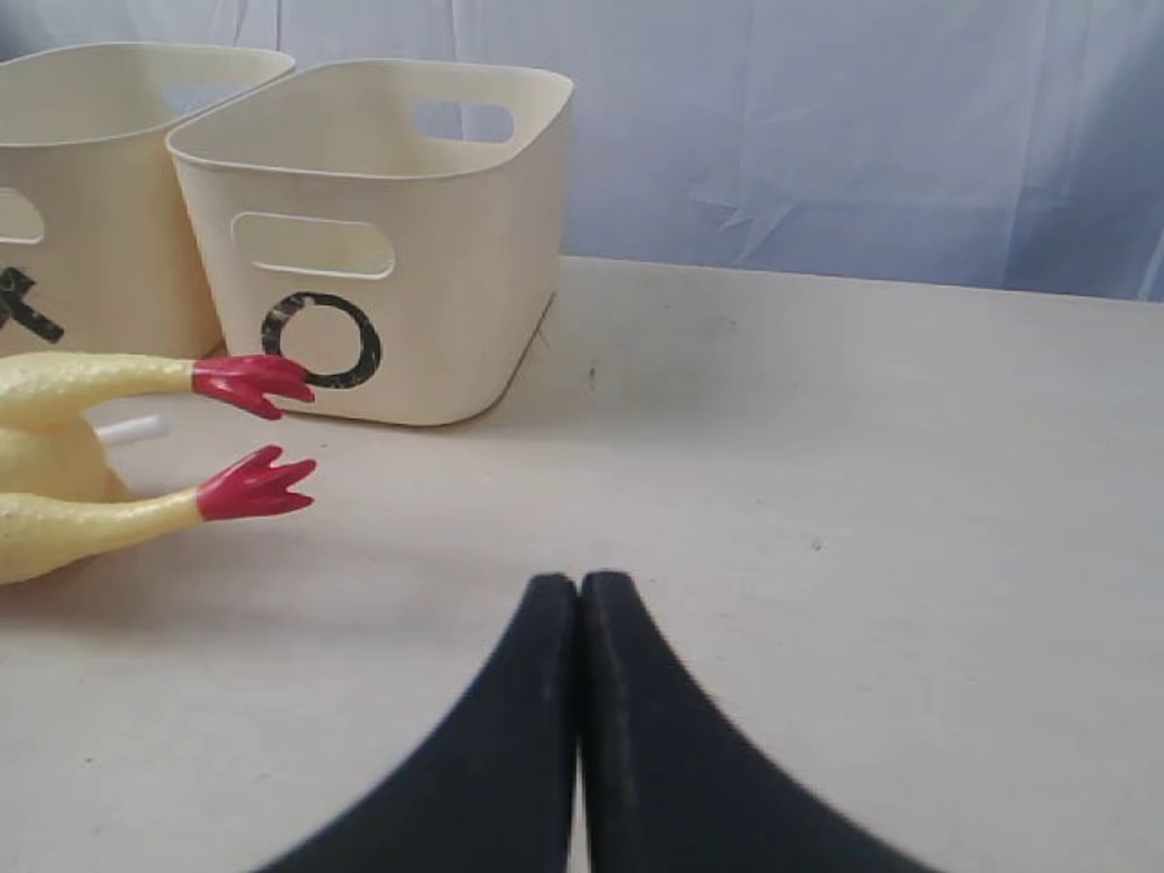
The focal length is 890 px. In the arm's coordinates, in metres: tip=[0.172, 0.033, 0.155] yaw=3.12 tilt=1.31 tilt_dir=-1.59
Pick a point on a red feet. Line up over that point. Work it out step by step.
Red feet: at (248, 490)
Where the gripper would land: below the image
Offset right in the image ≈ -0.118 m
Offset up in the image ≈ 0.171 m
Image right, in the arm's axes = (cos(yaw), sin(yaw)) = (cos(3.12), sin(3.12)) = (-1.000, 0.022)
Image up, in the arm's axes = (-sin(yaw), cos(yaw)) = (-0.022, -1.000)
Move = offset right × image right + offset up × image up = -0.118 × (-1.000, 0.022) + 0.171 × (-0.022, -1.000) = (0.114, -0.174) m
Goal = tip + move = (0.172, 0.033) + (0.114, -0.174) = (0.286, -0.141) m
Distance to move = √(0.114² + (-0.174)²) = 0.208 m
Lined up to begin with (within 0.02 m)? 0.208 ≥ 0.02, so no
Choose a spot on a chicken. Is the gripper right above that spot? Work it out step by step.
Chicken: at (66, 508)
Where the gripper would land: below the image
Offset right in the image ≈ -0.189 m
Offset up in the image ≈ 0.175 m
Image right, in the arm's axes = (cos(yaw), sin(yaw)) = (cos(3.12), sin(3.12)) = (-1.000, 0.022)
Image up, in the arm's axes = (-sin(yaw), cos(yaw)) = (-0.022, -1.000)
Move = offset right × image right + offset up × image up = -0.189 × (-1.000, 0.022) + 0.175 × (-0.022, -1.000) = (0.185, -0.179) m
Goal = tip + move = (0.172, 0.033) + (0.185, -0.179) = (0.357, -0.146) m
Distance to move = √(0.185² + (-0.179)²) = 0.257 m
Lined up (within 0.02 m)? 0.257 ≥ 0.02, so no
